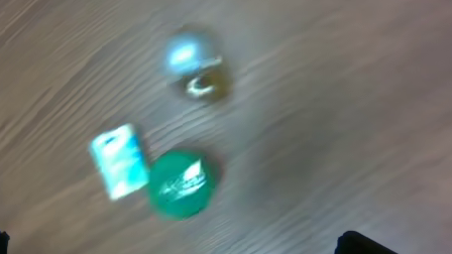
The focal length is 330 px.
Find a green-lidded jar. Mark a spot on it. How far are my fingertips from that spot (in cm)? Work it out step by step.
Where the fingertips would meet: at (179, 246), depth ≈ 9.5 cm
Green-lidded jar: at (184, 181), depth ≈ 30.9 cm
Forward = object depth − fingertip depth = 30.9 − 9.5 = 21.4 cm
Right of the fingertips ≈ 0.4 cm
Down from the fingertips ≈ 1.7 cm
Total distance = √(forward² + right² + down²) = √(21.4² + 0.4² + 1.7²) = 21.5 cm
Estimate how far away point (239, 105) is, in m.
0.380
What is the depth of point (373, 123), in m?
0.356
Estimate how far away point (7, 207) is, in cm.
44.0
